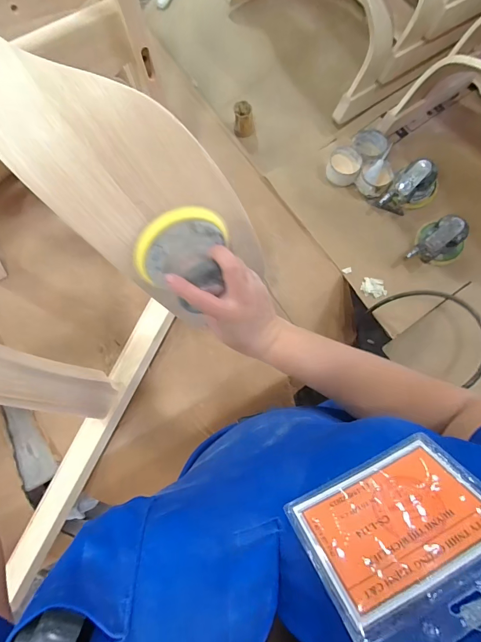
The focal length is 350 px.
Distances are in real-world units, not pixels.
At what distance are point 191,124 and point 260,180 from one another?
22.1 centimetres

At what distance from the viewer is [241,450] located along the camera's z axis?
318mm

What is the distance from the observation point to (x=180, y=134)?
34.5 centimetres

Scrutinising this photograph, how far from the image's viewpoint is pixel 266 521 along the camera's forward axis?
0.210 metres

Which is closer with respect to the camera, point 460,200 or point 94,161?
point 94,161

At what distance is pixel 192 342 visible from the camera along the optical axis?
2.481 feet

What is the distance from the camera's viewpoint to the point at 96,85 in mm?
305

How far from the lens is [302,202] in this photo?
86.8 centimetres

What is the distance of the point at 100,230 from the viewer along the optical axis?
1.209 feet

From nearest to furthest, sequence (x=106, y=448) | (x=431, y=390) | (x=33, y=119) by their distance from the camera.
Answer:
(x=33, y=119), (x=431, y=390), (x=106, y=448)

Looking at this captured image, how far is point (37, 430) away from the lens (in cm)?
73.5

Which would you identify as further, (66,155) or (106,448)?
(106,448)

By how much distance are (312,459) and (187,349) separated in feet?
1.779

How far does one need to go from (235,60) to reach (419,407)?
105.8 cm

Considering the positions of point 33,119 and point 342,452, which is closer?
point 342,452

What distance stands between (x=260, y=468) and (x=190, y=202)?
0.916 ft

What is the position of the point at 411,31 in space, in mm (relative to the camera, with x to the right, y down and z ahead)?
(381, -647, 790)

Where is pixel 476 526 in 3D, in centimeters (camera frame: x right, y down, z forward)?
(11.7, 10.2, 17.4)

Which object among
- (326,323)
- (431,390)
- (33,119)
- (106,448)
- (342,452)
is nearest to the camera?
(342,452)

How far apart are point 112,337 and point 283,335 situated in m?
0.495

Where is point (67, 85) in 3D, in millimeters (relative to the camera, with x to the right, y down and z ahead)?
(-150, -203, 303)

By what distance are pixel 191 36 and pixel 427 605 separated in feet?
4.384

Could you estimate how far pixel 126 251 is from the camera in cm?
39.1
